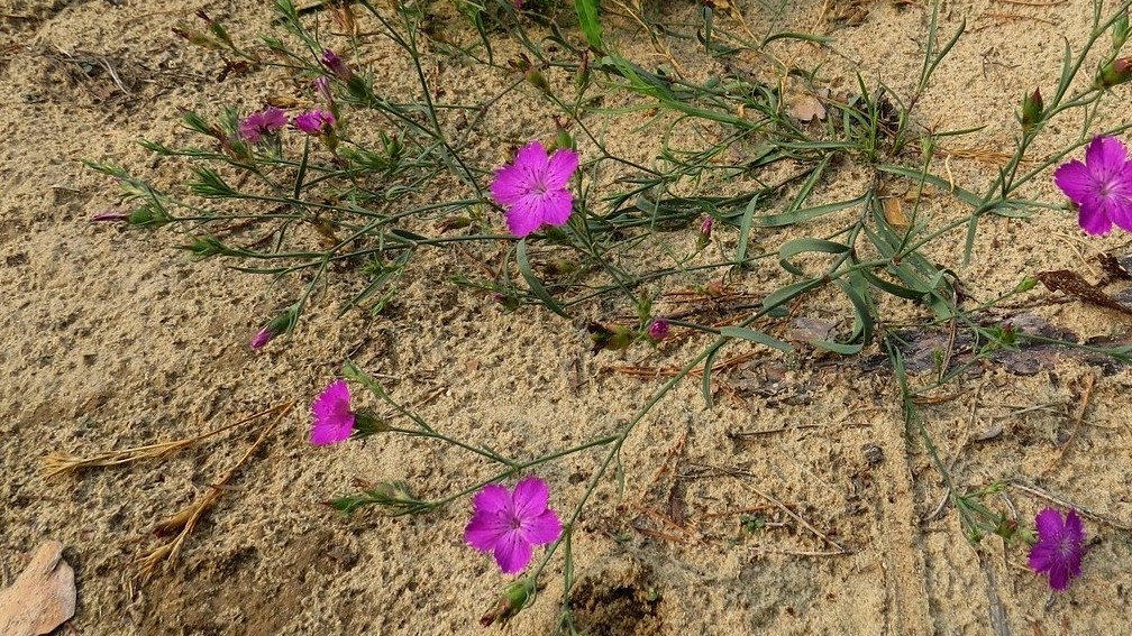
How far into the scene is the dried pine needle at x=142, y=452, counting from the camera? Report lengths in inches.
Roughly 14 in

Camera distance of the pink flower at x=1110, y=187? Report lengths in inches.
Roughly 12 in

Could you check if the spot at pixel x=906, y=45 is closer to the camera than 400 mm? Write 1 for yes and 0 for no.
0

